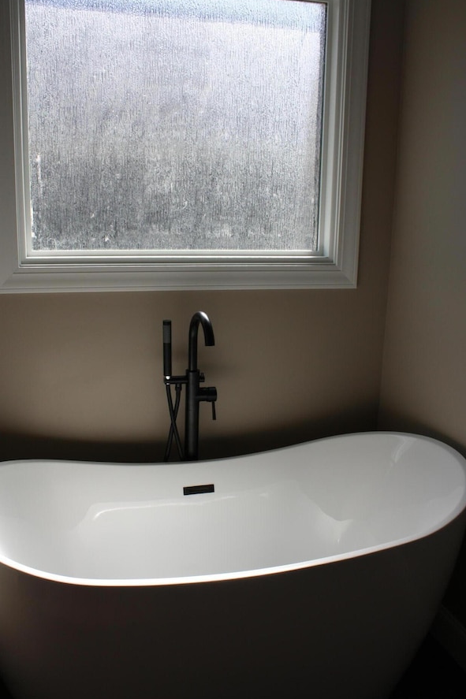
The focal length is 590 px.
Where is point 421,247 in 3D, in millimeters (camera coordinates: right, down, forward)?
(664, -358, 2093)

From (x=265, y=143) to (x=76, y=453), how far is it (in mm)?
1313

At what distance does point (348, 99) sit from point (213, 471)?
1.40 m

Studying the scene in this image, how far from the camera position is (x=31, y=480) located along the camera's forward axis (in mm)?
1841

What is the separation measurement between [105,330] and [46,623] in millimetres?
1009

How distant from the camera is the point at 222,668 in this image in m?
1.34

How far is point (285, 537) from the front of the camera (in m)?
2.05

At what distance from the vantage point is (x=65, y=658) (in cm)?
129

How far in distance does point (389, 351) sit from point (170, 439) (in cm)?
92

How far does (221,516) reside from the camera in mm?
2033

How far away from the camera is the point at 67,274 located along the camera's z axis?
197 centimetres

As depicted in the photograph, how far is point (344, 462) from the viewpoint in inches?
83.1

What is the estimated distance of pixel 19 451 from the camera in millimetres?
2019

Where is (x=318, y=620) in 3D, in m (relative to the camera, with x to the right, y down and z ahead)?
(0.20, 0.63, 1.36)

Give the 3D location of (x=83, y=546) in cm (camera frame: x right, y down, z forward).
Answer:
(-48, 63, 189)

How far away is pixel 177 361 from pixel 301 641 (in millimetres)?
1049

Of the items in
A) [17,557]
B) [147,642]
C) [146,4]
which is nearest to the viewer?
[147,642]

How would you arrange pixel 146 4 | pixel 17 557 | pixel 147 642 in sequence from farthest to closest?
pixel 146 4, pixel 17 557, pixel 147 642

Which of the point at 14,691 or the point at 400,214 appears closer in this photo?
the point at 14,691

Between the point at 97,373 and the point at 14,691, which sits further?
the point at 97,373

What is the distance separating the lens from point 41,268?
1937mm

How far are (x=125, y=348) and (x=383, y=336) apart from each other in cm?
101

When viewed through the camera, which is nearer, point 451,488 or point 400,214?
point 451,488
